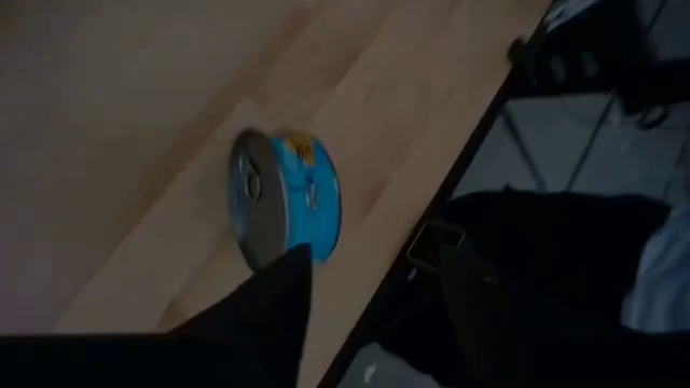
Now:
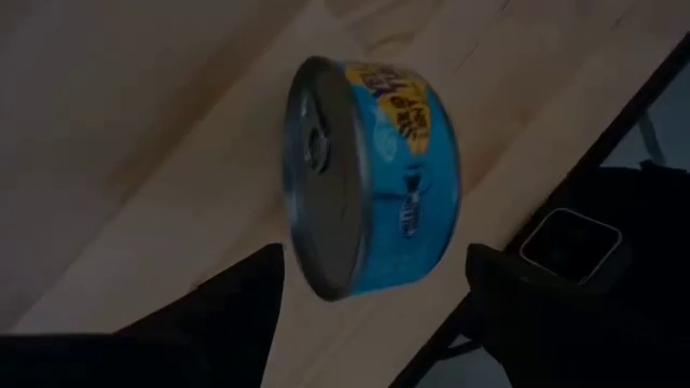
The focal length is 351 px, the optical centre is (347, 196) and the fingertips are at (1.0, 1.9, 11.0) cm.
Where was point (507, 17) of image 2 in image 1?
[374, 97]
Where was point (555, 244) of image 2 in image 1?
[428, 246]
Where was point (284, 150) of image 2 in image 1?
[229, 192]
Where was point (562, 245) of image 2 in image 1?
[432, 246]
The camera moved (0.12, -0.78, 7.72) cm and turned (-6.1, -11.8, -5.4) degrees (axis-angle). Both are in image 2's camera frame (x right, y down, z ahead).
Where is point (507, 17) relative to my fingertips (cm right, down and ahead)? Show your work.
In image 1: (374, 97)
Lens distortion: small
Corrected for the turn = (374, 97) rotated by (6.1, 11.8, 5.4) degrees = (463, 57)
Disparity in x = 463 - 507 = -44 px
Pixels from centre = 463 - 347 = 116 px
Depth = (focal length * move right - pixels from centre * move ahead) / disparity = (351 * 0.12 - 116 * 7.72) / (-44) = (42.12 - 895.52) / (-44) = -853.4 / (-44) = 19.4 cm
Right of the camera ≈ 9.0 cm
Down from the camera ≈ -10.0 cm
Offset = (right, down, depth) - fingertips = (9.0, -10.0, 19.4) - (1.0, 1.9, 11.0) = (8.0, -11.9, 8.4) cm
Would the fingertips close on that exact spot? no
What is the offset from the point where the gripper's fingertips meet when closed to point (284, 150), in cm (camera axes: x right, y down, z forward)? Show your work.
In image 1: (229, 192)
Lens distortion: small
Corrected for the turn = (229, 192) rotated by (6.1, 11.8, 5.4) degrees = (307, 148)
Disparity in x = 307 - 284 = 23 px
Pixels from centre = 307 - 347 = -40 px
Depth = (focal length * move right - pixels from centre * move ahead) / disparity = (351 * 0.12 - (-40) * 7.72) / 23 = (42.12 - (-308.8)) / 23 = 350.92 / 23 = 15.3 cm
Right of the camera = (x - centre x) * depth / focal length = (284 - 347) * 15.3 / 351 = -2.7 cm
Down from the camera = (y - centre y) * depth / focal length = (150 - 196) * 15.3 / 351 = -2.0 cm
Offset = (right, down, depth) - fingertips = (-2.7, -2.0, 15.3) - (1.0, 1.9, 11.0) = (-3.7, -3.9, 4.3) cm
Would the fingertips close on that exact spot? no
